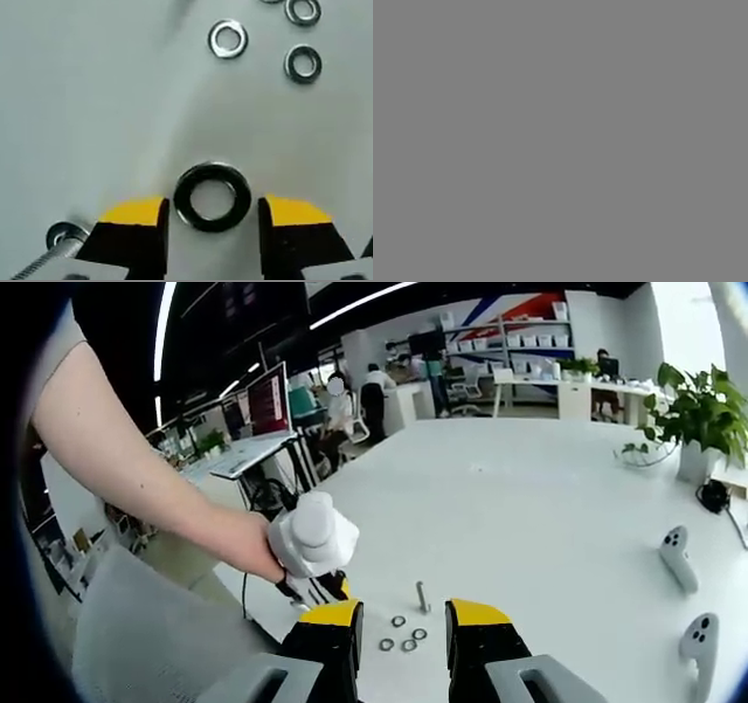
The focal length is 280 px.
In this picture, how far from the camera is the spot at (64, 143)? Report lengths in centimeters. Roughly 13.9 cm
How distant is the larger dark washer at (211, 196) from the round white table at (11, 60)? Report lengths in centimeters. Roughly 14.0 cm
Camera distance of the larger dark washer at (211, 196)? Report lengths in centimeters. Roughly 13.3 cm
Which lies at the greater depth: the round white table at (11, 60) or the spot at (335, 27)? The round white table at (11, 60)
